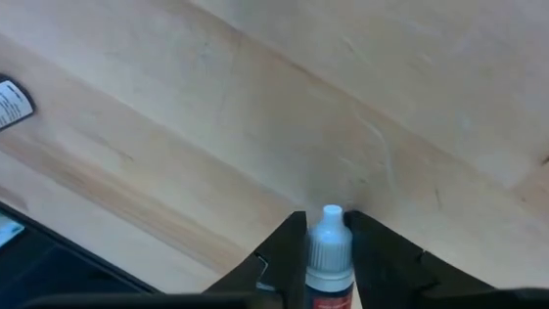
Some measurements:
- With respect to the red label at (331, 308), does the white cap at (331, 235) appear down or up in the frame?
- Up
- As the camera sees it, how much left or right, up or down, and forward or back does the red label at (331, 308) need to travel to get to the bottle at (329, 269)? I need it in centimeters.
- 0.1 cm left / 1.3 cm up / 0.3 cm back
